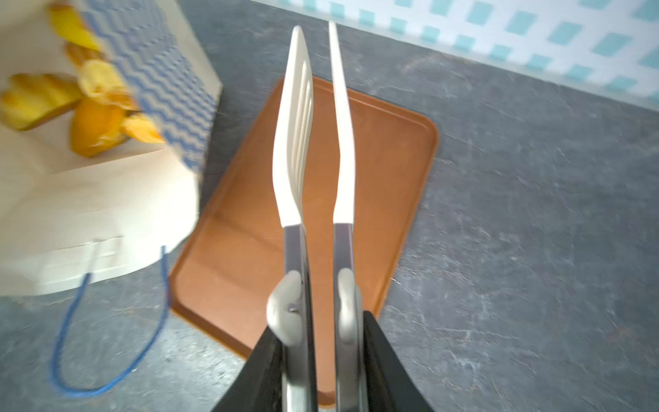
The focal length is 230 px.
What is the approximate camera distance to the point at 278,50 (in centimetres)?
41.8

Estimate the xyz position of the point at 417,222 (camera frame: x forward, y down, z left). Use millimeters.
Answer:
(319, 32, -129)

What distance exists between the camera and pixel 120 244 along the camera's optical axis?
10.68 inches

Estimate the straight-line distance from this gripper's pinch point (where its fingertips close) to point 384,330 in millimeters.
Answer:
231

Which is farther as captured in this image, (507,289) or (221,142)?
(221,142)

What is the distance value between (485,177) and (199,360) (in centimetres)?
44.8

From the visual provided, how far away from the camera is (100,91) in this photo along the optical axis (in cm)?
28.2

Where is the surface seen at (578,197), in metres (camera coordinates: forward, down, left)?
(0.312, 0.001, -0.346)

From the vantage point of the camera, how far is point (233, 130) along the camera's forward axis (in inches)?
14.98

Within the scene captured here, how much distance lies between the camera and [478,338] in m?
0.277

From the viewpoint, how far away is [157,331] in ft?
1.002

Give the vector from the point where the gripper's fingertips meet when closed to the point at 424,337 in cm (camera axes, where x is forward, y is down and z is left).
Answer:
(18.7, 10.9, -12.4)

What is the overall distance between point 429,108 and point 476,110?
71 millimetres

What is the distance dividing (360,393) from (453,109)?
39.4cm

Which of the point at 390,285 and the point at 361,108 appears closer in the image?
the point at 390,285

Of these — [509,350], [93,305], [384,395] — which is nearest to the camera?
[384,395]

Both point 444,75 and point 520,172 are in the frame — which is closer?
point 520,172

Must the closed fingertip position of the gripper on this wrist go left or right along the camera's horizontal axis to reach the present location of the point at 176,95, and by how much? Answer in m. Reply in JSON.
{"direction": "left", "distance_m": 0.164}

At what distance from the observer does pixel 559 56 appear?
1.201 ft

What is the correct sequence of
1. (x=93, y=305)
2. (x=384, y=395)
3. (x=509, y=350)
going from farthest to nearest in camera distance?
(x=93, y=305) > (x=509, y=350) > (x=384, y=395)

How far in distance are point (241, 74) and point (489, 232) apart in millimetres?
456

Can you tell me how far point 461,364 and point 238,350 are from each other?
268 mm

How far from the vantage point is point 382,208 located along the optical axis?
12.73 inches

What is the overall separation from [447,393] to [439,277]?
119 millimetres

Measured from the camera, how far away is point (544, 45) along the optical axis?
0.362 m

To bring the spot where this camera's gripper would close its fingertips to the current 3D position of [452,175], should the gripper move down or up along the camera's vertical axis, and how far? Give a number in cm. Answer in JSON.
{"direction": "up", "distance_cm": 8.0}

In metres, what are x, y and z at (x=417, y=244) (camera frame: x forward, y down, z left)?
(0.311, 0.059, -0.127)
